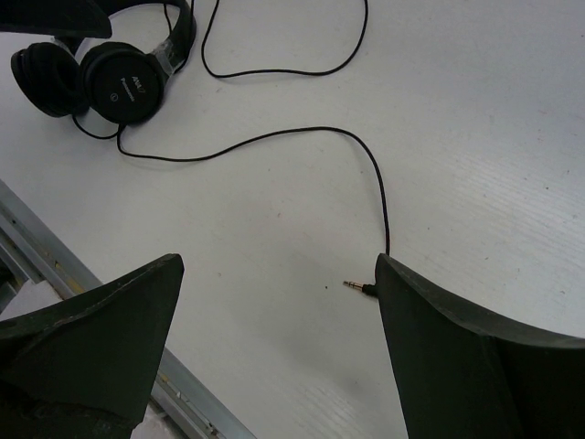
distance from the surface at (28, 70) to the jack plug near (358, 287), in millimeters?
359 mm

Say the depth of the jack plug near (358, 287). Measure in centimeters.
24.9 cm

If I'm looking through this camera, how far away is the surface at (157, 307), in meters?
0.124 m

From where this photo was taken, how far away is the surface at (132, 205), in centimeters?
32.7 cm

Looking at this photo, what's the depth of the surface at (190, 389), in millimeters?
262 mm

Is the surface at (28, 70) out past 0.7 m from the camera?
nope

